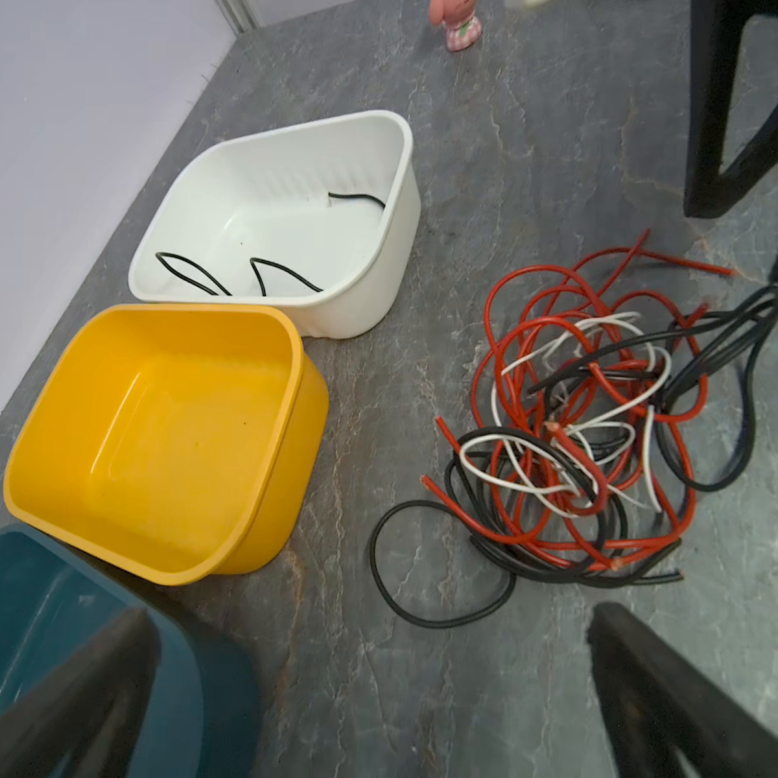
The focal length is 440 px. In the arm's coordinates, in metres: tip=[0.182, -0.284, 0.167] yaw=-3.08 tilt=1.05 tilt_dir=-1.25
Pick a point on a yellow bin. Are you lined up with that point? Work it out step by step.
Yellow bin: at (163, 455)
Going straight down, the gripper lands at: (488, 647)
Error right in the picture ≈ -0.240 m
Error up in the picture ≈ 0.130 m
Picture right, in the arm's axes = (cos(yaw), sin(yaw)) = (cos(-3.08), sin(-3.08)) = (-0.998, -0.062)
Picture up, in the arm's axes = (-sin(yaw), cos(yaw)) = (0.062, -0.998)
Move = error right × picture right + error up × picture up = -0.240 × (-0.998, -0.062) + 0.130 × (0.062, -0.998) = (0.248, -0.115) m
Target = tip + move = (0.182, -0.284) + (0.248, -0.115) = (0.430, -0.399) m
Length of the move = √(0.248² + (-0.115)²) = 0.273 m
Lined up (within 0.02 m)? 0.273 ≥ 0.02, so no
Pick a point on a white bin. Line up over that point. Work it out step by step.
White bin: at (249, 203)
Going straight down, the gripper lands at: (488, 647)
Error right in the picture ≈ -0.179 m
Error up in the picture ≈ 0.369 m
Picture right, in the arm's axes = (cos(yaw), sin(yaw)) = (cos(-3.08), sin(-3.08)) = (-0.998, -0.062)
Picture up, in the arm's axes = (-sin(yaw), cos(yaw)) = (0.062, -0.998)
Move = error right × picture right + error up × picture up = -0.179 × (-0.998, -0.062) + 0.369 × (0.062, -0.998) = (0.202, -0.357) m
Target = tip + move = (0.182, -0.284) + (0.202, -0.357) = (0.384, -0.641) m
Length of the move = √(0.202² + (-0.357)²) = 0.410 m
Lined up already (within 0.02 m)? 0.410 ≥ 0.02, so no
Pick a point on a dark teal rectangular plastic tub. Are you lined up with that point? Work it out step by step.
Dark teal rectangular plastic tub: at (34, 601)
Going straight down, the gripper lands at: (488, 647)
Error right in the picture ≈ -0.335 m
Error up in the picture ≈ 0.033 m
Picture right, in the arm's axes = (cos(yaw), sin(yaw)) = (cos(-3.08), sin(-3.08)) = (-0.998, -0.062)
Picture up, in the arm's axes = (-sin(yaw), cos(yaw)) = (0.062, -0.998)
Move = error right × picture right + error up × picture up = -0.335 × (-0.998, -0.062) + 0.033 × (0.062, -0.998) = (0.336, -0.012) m
Target = tip + move = (0.182, -0.284) + (0.336, -0.012) = (0.518, -0.296) m
Length of the move = √(0.336² + (-0.012)²) = 0.336 m
Lined up (within 0.02 m)? 0.336 ≥ 0.02, so no
